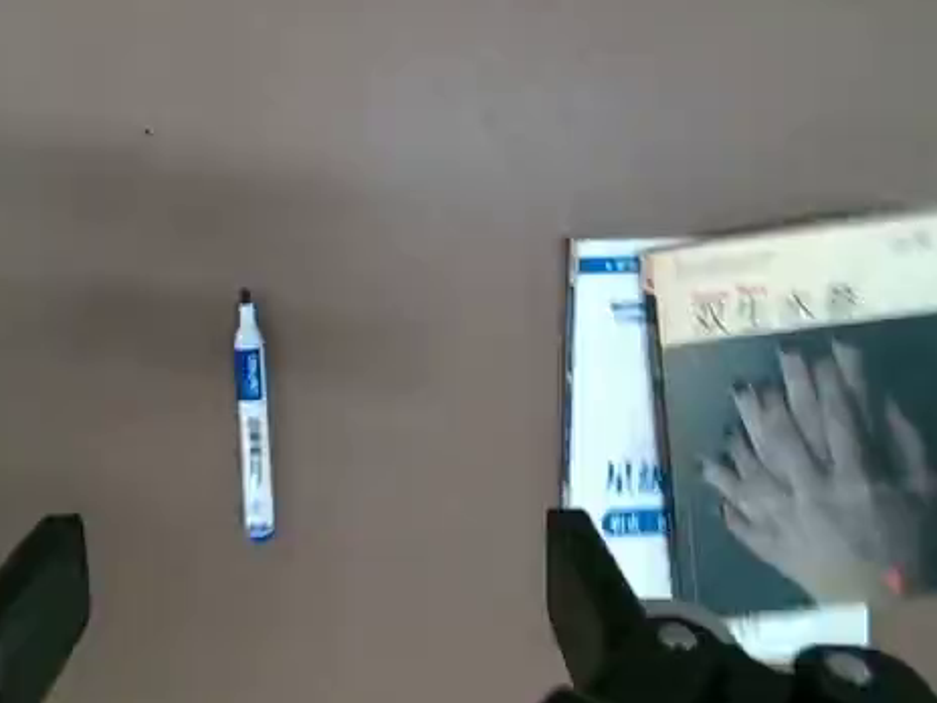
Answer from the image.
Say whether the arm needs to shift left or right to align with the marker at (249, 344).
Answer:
Left
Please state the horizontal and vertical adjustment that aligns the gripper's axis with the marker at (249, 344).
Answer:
5.3 cm to the left; 2.8 cm down
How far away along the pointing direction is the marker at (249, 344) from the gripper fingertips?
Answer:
25.1 cm
